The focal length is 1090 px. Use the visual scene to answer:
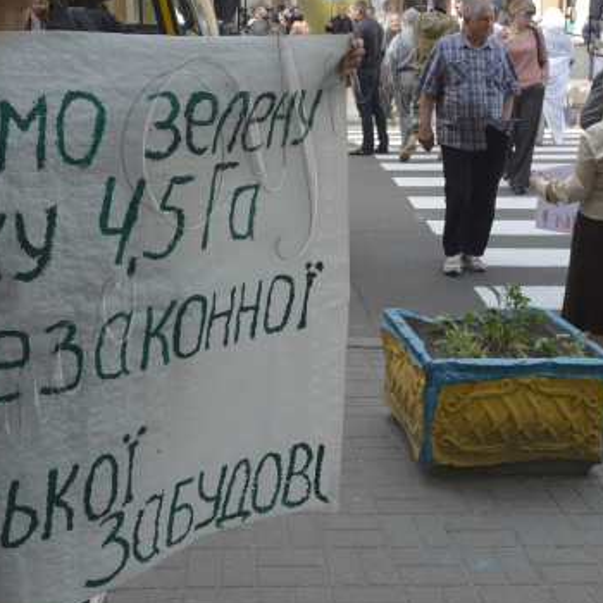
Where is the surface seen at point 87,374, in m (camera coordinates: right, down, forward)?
(-0.43, 0.15, 2.18)

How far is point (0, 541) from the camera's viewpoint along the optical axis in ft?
7.14

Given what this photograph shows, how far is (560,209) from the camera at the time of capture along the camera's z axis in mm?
6621

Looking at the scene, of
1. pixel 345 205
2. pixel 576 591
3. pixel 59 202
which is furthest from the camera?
pixel 576 591

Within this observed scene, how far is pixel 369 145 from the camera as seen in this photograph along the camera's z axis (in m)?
13.9

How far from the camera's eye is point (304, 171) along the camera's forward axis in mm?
2487

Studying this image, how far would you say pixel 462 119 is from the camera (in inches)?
293

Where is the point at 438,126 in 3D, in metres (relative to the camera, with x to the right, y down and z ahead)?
(0.95, -1.21, 7.58)

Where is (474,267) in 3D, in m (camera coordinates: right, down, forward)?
(1.30, -0.26, 8.40)

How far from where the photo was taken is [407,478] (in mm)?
4598

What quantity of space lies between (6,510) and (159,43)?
39.2 inches

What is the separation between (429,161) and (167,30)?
7518 millimetres

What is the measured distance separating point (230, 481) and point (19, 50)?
1.08 meters

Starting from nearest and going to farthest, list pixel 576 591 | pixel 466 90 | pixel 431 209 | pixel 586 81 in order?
1. pixel 576 591
2. pixel 466 90
3. pixel 431 209
4. pixel 586 81

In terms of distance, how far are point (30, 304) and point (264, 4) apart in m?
15.8

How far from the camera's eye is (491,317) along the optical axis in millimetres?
4806

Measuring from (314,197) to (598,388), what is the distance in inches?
94.6

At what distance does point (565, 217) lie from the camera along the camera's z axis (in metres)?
6.57

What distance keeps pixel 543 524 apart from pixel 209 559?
1263 millimetres

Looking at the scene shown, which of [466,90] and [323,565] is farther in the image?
[466,90]

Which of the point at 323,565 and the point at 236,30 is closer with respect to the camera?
the point at 323,565

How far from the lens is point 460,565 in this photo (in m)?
3.91

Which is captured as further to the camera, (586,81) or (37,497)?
(586,81)
